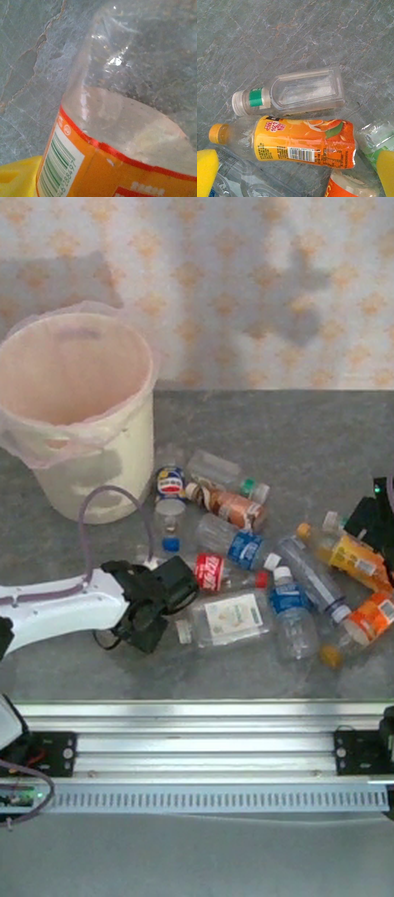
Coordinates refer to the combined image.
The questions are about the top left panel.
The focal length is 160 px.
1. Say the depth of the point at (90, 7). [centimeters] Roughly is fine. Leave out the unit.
9
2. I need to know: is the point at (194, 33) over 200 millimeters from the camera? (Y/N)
N.
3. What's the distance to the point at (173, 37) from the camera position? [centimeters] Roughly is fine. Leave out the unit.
8
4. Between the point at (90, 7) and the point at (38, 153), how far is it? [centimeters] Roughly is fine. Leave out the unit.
11
